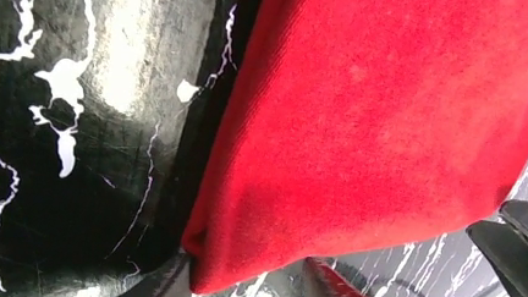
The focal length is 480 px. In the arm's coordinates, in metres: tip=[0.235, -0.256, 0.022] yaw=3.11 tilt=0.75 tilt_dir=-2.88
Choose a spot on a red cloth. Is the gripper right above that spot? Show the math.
Red cloth: pixel (421, 39)
Going straight down, the gripper lands at: (242, 270)
Gap right in the picture ≈ 0.073 m
Gap up in the picture ≈ 0.057 m
Picture right, in the arm's axes = (cos(yaw), sin(yaw)) = (cos(3.11), sin(3.11)) = (-1.000, 0.032)
Picture up, in the arm's axes = (-sin(yaw), cos(yaw)) = (-0.032, -1.000)
Move = gap right × picture right + gap up × picture up = 0.073 × (-1.000, 0.032) + 0.057 × (-0.032, -1.000) = (-0.075, -0.055) m
New position = tip + move = (0.235, -0.256) + (-0.075, -0.055) = (0.160, -0.311) m
Distance to move = √((-0.075)² + (-0.055)²) = 0.093 m
Lined up (within 0.02 m)? 0.093 ≥ 0.02, so no
